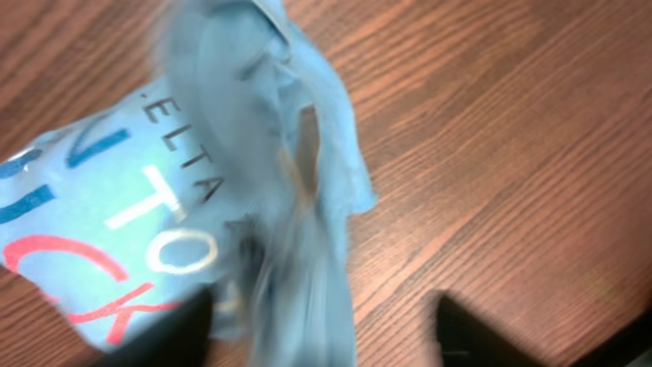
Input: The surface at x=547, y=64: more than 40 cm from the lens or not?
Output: No
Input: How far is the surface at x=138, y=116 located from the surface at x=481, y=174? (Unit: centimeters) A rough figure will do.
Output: 23 cm
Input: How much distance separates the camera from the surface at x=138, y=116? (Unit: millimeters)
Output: 157 mm
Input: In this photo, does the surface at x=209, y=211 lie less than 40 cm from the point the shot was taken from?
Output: Yes
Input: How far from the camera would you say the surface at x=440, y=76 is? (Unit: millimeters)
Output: 235 mm
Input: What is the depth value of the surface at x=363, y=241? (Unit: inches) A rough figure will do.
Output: 10 in
